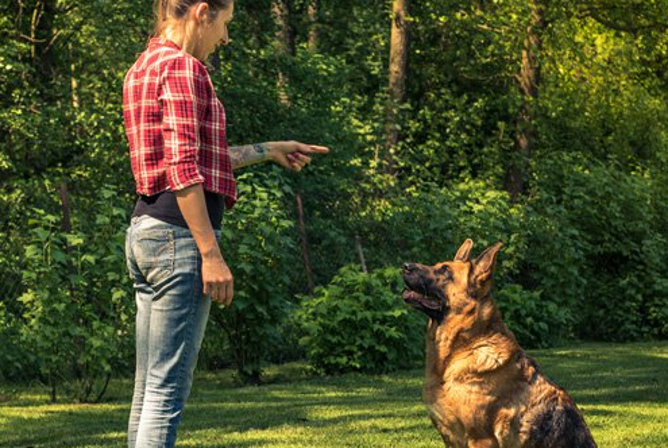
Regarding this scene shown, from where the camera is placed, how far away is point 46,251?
12.3 m

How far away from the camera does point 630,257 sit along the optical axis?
2113cm

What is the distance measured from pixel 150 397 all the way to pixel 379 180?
15703 millimetres

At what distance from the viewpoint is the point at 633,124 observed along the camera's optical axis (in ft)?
94.1

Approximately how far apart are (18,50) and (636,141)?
13.9m

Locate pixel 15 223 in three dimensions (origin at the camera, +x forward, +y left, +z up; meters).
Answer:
(14.93, 3.55, 0.01)

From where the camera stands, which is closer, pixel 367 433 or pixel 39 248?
pixel 367 433

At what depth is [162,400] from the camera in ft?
17.7

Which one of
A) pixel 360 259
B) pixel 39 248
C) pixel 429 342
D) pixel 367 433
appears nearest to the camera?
pixel 429 342

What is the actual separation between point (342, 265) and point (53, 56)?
9.73 meters

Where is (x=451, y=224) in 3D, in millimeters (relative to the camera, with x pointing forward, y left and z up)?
(19139, -1669, -10)

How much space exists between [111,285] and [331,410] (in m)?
2.57

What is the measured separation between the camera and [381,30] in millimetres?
28680

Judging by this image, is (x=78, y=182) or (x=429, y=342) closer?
(x=429, y=342)

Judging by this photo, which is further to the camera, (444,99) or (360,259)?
(444,99)

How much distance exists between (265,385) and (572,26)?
1772 cm

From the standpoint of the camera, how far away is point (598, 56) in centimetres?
3077

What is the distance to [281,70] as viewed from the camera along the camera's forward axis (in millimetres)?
21833

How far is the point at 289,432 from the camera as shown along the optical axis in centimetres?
1004

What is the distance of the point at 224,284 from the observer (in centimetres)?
529

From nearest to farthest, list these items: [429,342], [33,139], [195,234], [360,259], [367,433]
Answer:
[195,234] < [429,342] < [367,433] < [360,259] < [33,139]

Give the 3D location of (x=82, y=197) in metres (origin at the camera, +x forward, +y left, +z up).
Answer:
(16.13, 3.02, 0.32)

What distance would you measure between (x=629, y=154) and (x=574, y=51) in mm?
2690
